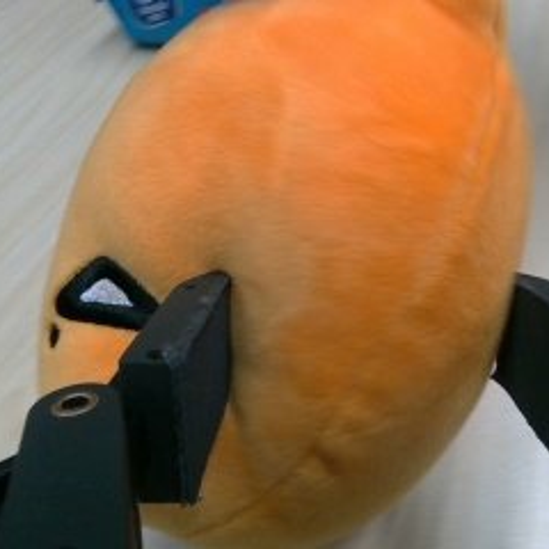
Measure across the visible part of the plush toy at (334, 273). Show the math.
Physical size ≈ 9.0 cm
Edge pixels: (51, 273), (513, 273)
Size in pixels = 513 - 51 = 462 px
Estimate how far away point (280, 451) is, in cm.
8.2
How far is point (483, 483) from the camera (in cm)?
14.7
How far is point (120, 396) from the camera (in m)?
0.061
